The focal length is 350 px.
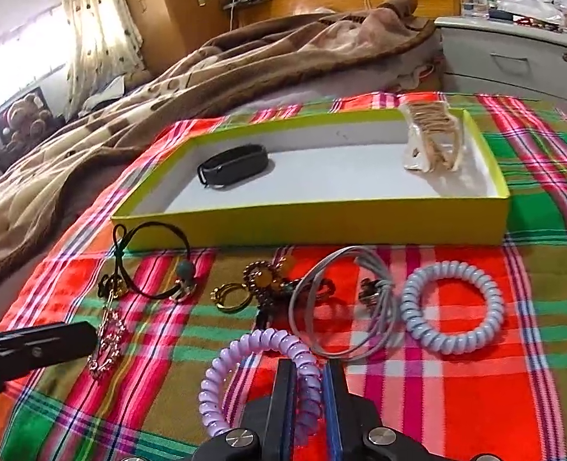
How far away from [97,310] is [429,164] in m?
0.251

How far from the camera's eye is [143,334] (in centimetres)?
18.9

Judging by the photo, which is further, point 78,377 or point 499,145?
point 499,145

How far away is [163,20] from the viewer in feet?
5.802

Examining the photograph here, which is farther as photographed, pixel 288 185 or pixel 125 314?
pixel 288 185

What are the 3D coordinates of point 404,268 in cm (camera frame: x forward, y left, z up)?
(18.1, -6.6, -2.0)

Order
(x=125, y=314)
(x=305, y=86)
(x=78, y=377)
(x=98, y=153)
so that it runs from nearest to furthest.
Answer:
1. (x=78, y=377)
2. (x=125, y=314)
3. (x=98, y=153)
4. (x=305, y=86)

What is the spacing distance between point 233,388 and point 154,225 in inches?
5.22

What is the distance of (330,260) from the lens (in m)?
0.158

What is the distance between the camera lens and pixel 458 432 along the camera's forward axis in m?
0.103

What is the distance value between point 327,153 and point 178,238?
0.502 feet

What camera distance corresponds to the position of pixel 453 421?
10.8cm

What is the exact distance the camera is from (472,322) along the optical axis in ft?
0.465

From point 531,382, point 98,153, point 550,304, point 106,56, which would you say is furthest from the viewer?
point 106,56

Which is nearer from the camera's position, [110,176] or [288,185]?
[288,185]

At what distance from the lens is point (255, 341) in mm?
131

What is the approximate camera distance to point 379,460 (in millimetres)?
63

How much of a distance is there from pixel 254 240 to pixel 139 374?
10.8cm

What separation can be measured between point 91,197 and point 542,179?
62.1cm

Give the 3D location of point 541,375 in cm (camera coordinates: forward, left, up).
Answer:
(10.8, -11.2, -5.8)

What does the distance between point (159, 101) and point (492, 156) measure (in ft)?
2.975

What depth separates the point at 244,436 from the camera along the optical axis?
0.235 ft

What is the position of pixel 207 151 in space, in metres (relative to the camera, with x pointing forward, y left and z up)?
(0.360, 0.081, 0.086)
